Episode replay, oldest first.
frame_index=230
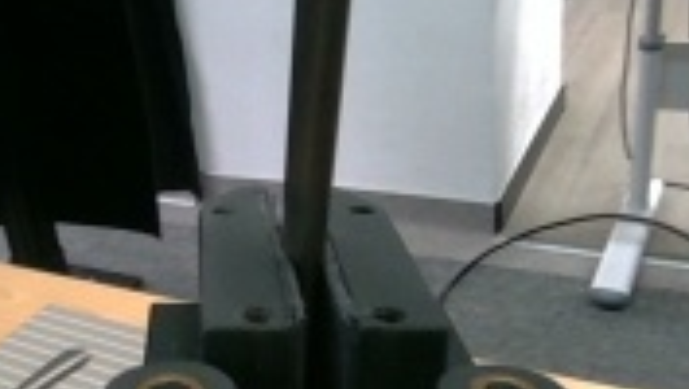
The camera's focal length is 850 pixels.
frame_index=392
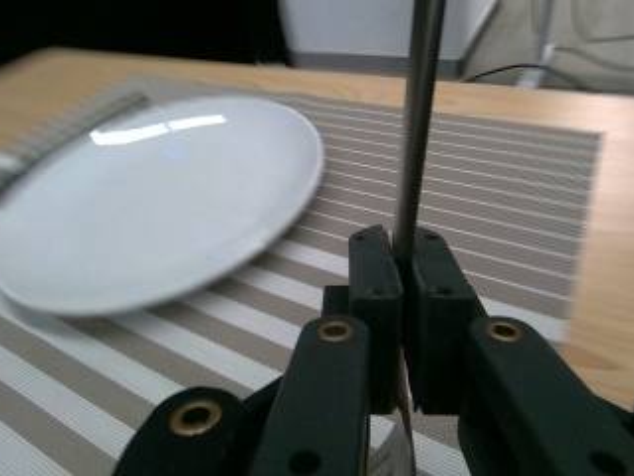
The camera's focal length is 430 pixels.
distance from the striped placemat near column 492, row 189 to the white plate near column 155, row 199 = 0.2 m.
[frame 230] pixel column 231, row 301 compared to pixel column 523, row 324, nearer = Pixel column 231, row 301.
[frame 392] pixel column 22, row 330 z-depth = 0.2 m.
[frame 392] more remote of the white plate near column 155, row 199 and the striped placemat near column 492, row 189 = The white plate.
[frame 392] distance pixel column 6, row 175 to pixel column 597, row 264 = 0.4 m.
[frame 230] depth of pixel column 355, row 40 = 1.9 m.
